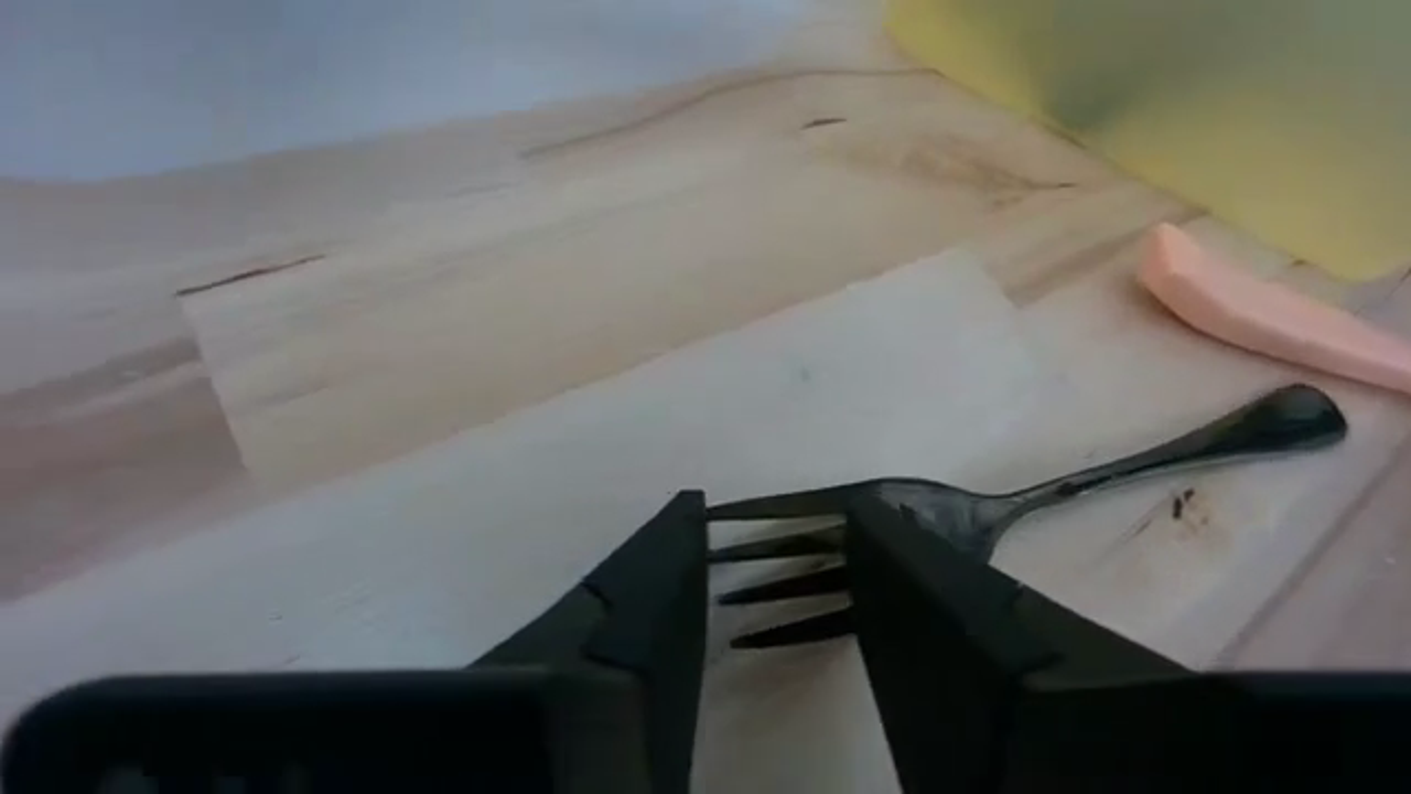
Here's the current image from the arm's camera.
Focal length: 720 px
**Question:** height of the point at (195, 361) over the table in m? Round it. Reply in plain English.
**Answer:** It's 0.00 m up.

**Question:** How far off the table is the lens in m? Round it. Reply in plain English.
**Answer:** It's 0.09 m up.

